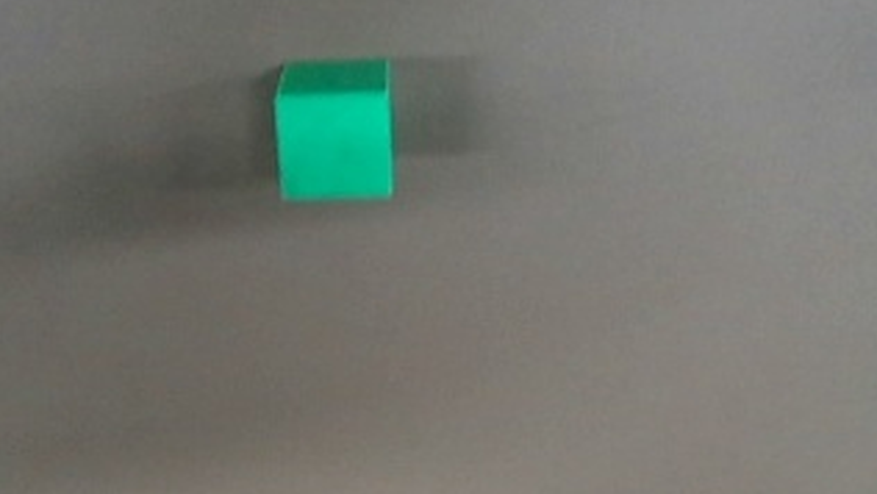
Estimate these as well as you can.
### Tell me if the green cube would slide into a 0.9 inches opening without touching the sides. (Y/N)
N

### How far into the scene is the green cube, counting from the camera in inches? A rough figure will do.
13

